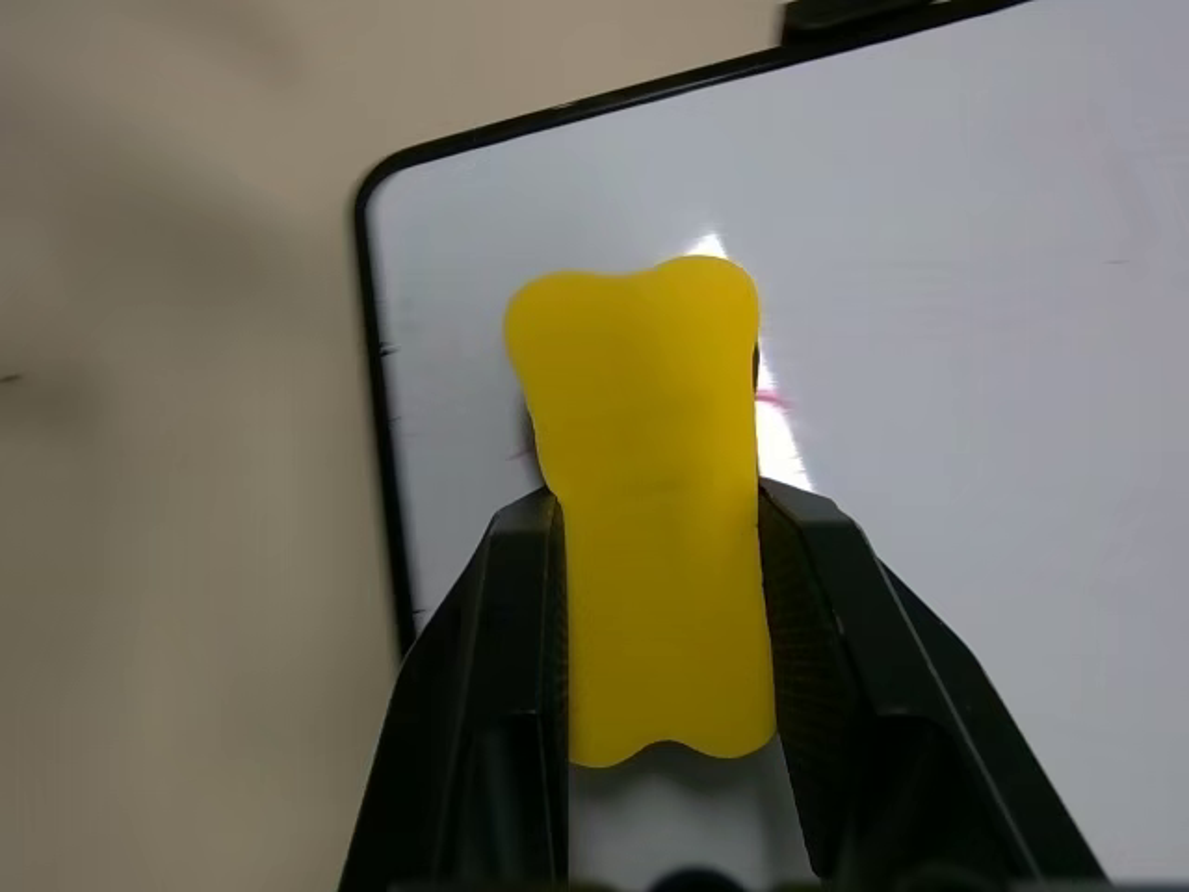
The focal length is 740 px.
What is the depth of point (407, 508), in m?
0.121
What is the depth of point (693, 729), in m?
0.088
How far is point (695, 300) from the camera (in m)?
0.099
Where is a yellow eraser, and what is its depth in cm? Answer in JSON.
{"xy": [647, 487], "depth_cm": 9.3}
